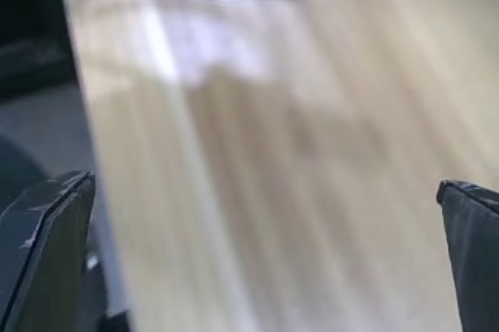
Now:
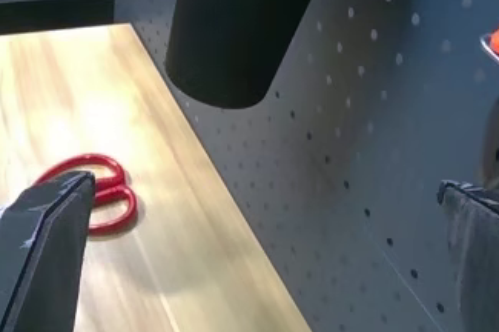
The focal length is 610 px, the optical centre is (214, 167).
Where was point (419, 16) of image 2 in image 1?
out of view
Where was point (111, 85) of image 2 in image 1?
out of view
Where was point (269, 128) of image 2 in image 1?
out of view
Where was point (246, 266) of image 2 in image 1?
out of view
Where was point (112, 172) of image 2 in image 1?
out of view
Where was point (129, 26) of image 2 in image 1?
out of view
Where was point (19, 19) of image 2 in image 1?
out of view
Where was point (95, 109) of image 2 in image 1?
out of view
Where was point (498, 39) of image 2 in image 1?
out of view
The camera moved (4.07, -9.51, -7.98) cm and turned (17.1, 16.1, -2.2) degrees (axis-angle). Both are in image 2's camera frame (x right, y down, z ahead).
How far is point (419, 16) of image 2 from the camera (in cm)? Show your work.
Same point in image 1: out of view, so can't triangulate
Depth by eye ≈ 31.1 cm
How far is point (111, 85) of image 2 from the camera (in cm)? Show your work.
Same point in image 1: out of view, so can't triangulate
Depth by eye ≈ 66.7 cm
